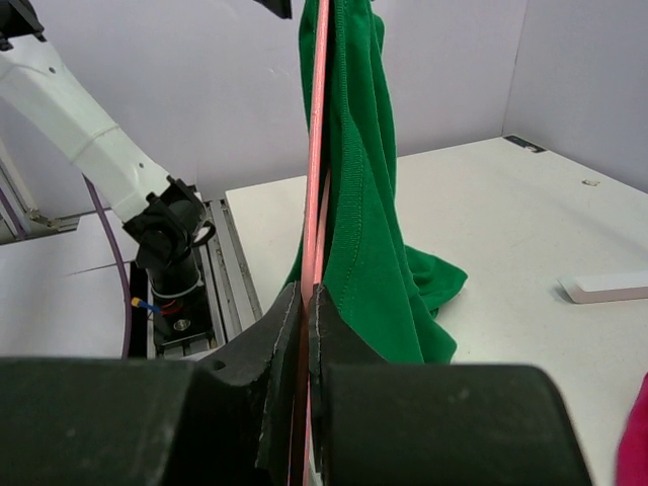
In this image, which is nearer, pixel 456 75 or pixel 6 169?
pixel 6 169

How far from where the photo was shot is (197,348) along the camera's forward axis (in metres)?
0.463

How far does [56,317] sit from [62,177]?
306mm

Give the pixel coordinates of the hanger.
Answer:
[316,152]

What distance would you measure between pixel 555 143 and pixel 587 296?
1.683ft

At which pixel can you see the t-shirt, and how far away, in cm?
(375, 203), 18.7 cm

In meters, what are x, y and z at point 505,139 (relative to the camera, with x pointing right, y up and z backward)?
(0.433, 0.262, -0.939)

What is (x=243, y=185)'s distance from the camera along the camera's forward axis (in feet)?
2.762

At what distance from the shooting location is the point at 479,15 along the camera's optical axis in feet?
2.657

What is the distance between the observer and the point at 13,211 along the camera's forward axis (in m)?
0.672

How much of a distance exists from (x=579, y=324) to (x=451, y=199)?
0.318 meters

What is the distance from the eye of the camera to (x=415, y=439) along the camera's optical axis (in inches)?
1.21

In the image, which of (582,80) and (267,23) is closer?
(267,23)

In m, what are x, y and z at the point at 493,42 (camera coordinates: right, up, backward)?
(0.367, 0.449, -0.851)

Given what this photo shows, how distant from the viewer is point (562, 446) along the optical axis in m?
0.031

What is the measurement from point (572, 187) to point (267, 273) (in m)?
0.580

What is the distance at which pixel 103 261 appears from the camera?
2.039ft

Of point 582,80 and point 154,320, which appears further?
point 582,80

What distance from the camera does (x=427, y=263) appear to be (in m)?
0.495
